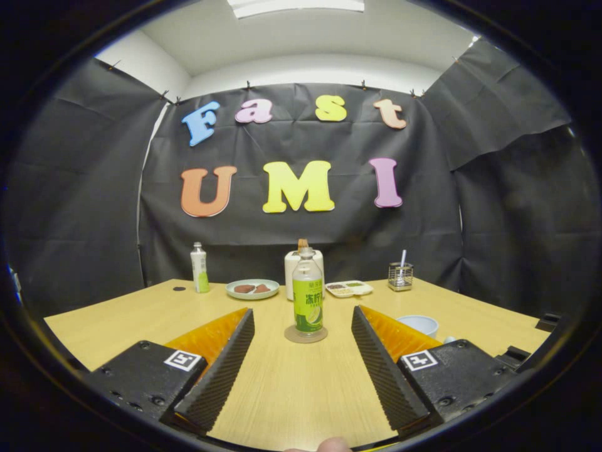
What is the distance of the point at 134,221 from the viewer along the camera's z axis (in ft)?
2.670

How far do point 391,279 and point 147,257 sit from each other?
1181 millimetres

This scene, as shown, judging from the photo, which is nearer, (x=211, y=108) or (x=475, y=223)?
(x=475, y=223)

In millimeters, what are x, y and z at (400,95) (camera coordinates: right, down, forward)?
(701, -1081, 1008)

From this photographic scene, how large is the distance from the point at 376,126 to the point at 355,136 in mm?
170

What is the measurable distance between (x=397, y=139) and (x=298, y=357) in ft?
3.981

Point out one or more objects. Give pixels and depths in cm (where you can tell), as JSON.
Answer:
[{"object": "plate", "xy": [252, 289], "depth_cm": 71.4}, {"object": "cup", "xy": [419, 325]}, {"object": "small tray", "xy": [349, 288], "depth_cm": 66.1}, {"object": "round coaster", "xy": [303, 338], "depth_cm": 34.5}, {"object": "bottle", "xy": [307, 298], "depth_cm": 36.1}, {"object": "wire holder", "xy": [401, 276]}]

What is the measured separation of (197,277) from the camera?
0.649 metres

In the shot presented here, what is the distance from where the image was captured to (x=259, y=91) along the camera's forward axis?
0.997 meters

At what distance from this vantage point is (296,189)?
94.9 cm

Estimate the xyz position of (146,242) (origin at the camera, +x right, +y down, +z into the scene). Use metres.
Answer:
(-0.841, 0.097, 0.852)

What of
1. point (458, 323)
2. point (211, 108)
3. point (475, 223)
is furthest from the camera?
point (211, 108)

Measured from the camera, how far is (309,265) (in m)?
0.383

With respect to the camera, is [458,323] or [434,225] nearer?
[458,323]

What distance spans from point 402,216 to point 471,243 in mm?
469

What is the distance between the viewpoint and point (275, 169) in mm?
962

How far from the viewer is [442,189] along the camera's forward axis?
915 millimetres

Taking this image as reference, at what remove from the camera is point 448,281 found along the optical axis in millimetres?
867
